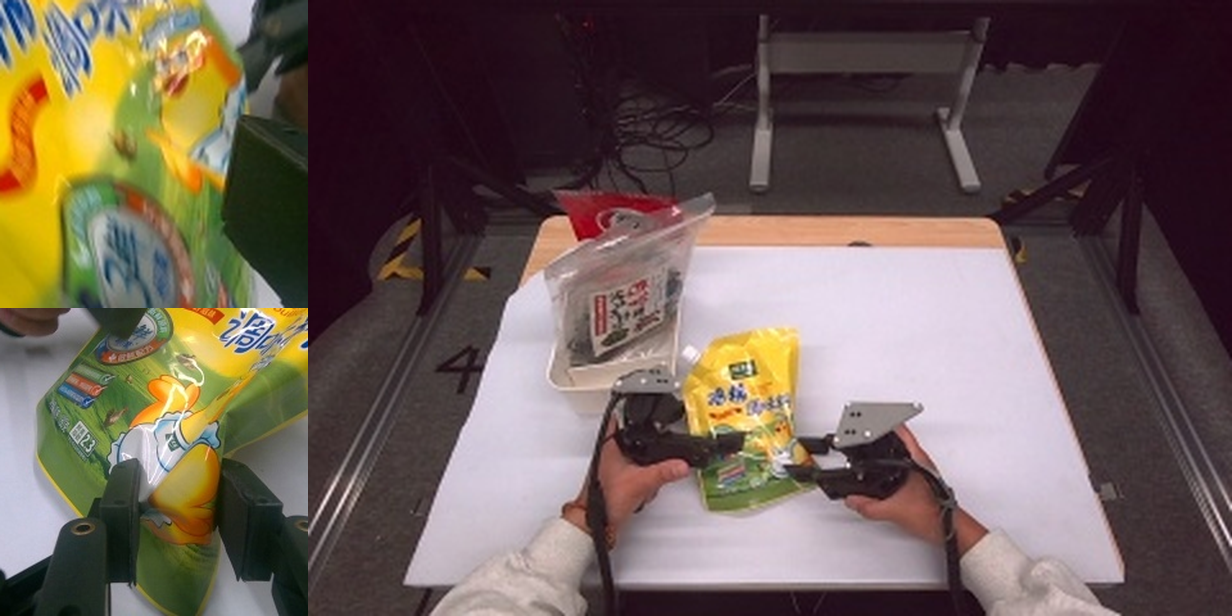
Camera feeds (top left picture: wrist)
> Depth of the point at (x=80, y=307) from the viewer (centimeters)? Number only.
9.3
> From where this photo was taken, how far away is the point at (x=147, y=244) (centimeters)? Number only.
11.1
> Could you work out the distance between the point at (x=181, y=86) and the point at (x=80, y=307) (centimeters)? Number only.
7.7
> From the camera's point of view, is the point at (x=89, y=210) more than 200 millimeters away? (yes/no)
no
